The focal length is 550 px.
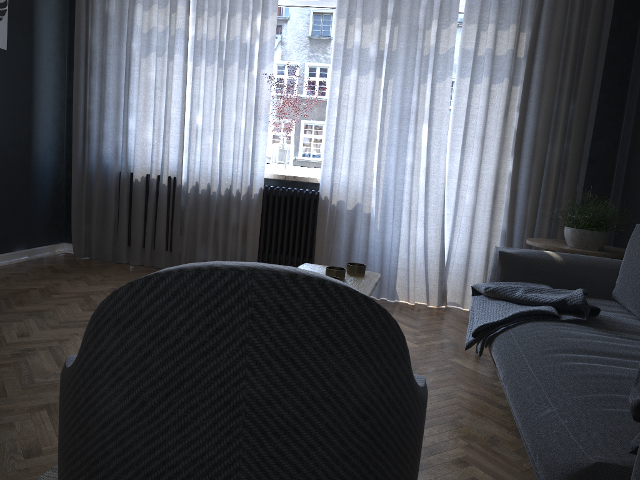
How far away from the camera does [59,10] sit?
14.4ft

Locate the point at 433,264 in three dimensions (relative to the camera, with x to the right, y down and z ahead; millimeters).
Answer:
(810, 109, 3959)

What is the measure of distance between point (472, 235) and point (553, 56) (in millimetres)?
1295

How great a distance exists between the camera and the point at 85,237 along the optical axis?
15.0 feet

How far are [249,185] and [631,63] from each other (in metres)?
2.82

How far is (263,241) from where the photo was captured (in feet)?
14.1

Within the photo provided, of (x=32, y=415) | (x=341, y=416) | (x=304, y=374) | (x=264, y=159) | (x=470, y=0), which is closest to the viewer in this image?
(x=304, y=374)

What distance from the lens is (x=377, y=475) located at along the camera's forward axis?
31.5 inches

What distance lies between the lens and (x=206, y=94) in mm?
4153

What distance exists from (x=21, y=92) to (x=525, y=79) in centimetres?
361

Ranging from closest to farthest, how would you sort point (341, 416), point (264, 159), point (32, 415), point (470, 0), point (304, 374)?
point (304, 374)
point (341, 416)
point (32, 415)
point (470, 0)
point (264, 159)

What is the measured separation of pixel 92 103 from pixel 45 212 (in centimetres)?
97

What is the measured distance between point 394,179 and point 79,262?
8.38 feet

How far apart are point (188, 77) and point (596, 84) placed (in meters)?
2.89

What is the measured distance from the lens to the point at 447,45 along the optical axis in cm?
380

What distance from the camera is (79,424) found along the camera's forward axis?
0.79 m

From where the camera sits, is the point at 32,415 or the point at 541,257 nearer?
the point at 32,415

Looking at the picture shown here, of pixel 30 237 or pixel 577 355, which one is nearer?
pixel 577 355

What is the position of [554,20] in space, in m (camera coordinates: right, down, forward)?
(1.55, -1.52, 3.68)

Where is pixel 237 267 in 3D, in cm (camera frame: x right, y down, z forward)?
(-9, 2, 63)

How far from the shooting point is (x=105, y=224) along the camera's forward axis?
14.7 feet

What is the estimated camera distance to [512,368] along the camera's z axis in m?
1.83

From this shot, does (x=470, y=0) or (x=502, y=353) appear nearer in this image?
(x=502, y=353)
